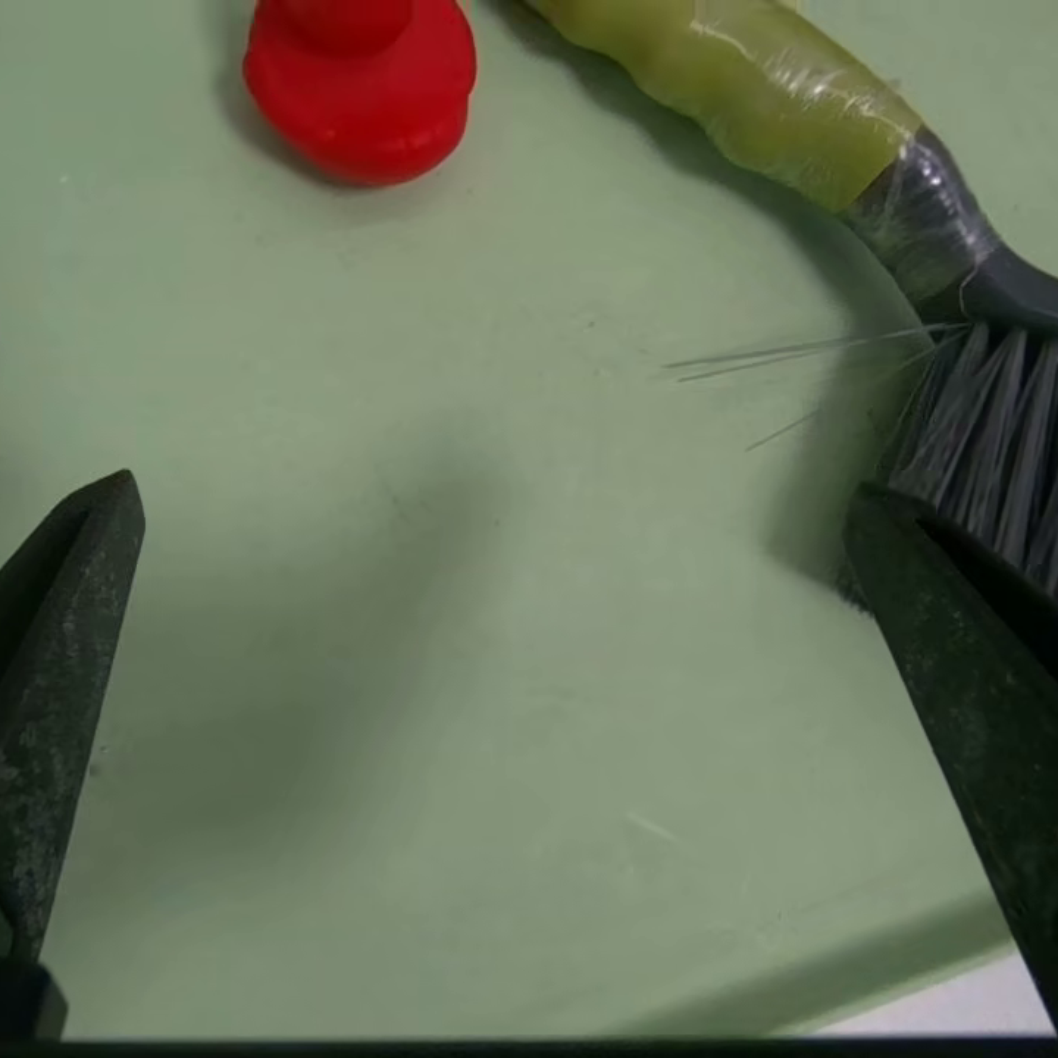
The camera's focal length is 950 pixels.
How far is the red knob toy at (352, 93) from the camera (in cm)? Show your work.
Actual size ≈ 4.4 cm
Edge pixels: (250, 93), (470, 93)
Size in the image = 470 − 250 = 220 px
Distance from the camera = focal length × actual size / size in the image = 950 × 4.4 / 220 = 19.0 cm
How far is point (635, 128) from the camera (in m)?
0.214
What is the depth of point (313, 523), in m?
0.195
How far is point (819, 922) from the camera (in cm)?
20.0
